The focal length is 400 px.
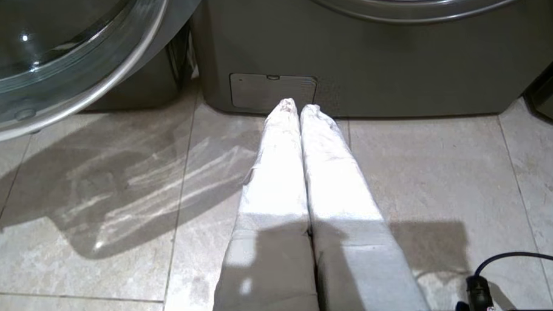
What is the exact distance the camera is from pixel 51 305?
2.138 ft

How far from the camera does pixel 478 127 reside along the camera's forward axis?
863mm

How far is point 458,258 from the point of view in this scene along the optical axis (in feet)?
2.38

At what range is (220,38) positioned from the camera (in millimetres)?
638

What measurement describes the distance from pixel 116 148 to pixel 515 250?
790mm

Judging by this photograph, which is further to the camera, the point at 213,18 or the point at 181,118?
the point at 181,118

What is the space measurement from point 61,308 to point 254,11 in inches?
22.76

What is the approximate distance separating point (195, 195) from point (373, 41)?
1.394ft

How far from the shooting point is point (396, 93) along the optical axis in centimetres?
76.7

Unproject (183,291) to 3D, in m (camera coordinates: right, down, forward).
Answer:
(-0.160, 0.232, 0.673)

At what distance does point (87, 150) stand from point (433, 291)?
27.93 inches

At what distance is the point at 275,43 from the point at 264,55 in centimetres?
3.3

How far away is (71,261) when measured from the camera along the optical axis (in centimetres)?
68.7

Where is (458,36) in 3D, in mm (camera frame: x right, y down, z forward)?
(291, -193, 638)

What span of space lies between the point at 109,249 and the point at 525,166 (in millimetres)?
832

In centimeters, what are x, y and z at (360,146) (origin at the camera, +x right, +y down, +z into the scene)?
(17.3, -2.0, 82.7)

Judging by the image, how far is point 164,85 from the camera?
787 mm

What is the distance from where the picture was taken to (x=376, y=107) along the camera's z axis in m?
0.81

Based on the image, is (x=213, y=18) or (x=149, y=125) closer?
(x=213, y=18)

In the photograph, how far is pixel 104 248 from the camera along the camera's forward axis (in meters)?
0.70
